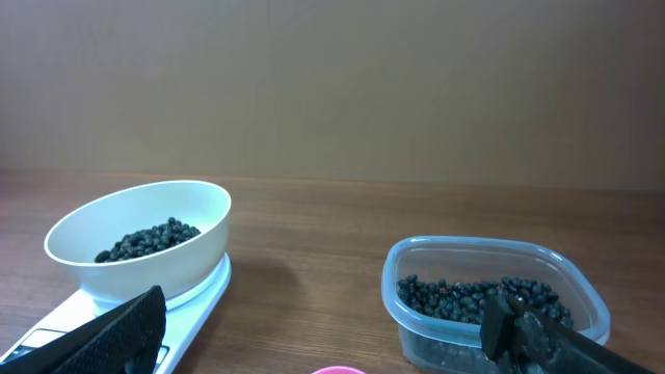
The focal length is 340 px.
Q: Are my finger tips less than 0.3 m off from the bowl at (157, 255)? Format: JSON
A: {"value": true}
